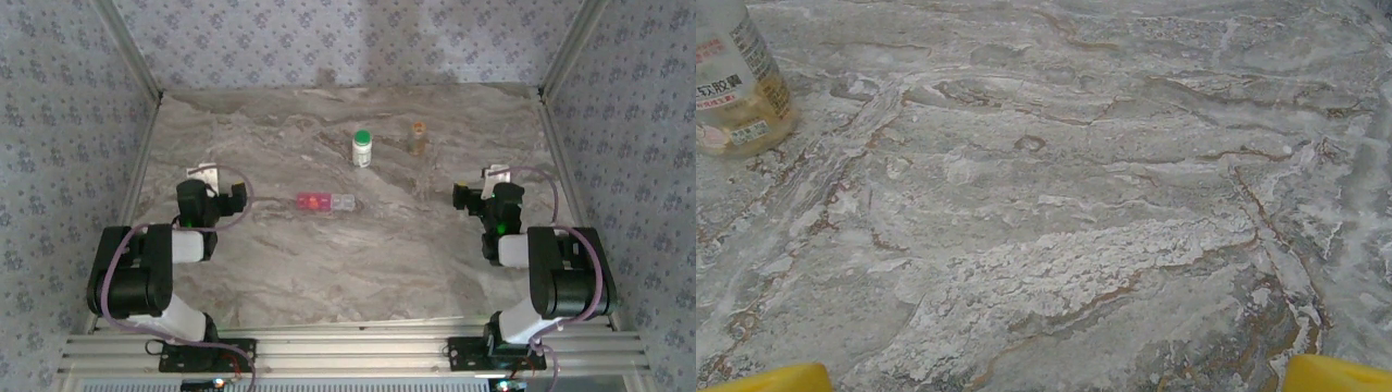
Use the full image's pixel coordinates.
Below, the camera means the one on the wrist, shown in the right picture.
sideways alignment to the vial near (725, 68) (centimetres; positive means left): 13
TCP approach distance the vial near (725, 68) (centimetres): 12
